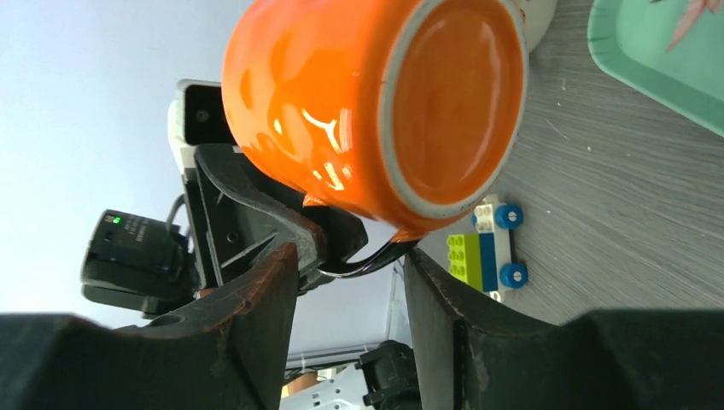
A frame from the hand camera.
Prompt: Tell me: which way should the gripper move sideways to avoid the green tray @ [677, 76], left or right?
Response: left

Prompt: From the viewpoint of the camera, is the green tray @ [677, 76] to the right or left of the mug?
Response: right

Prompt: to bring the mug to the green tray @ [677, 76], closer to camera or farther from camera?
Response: farther

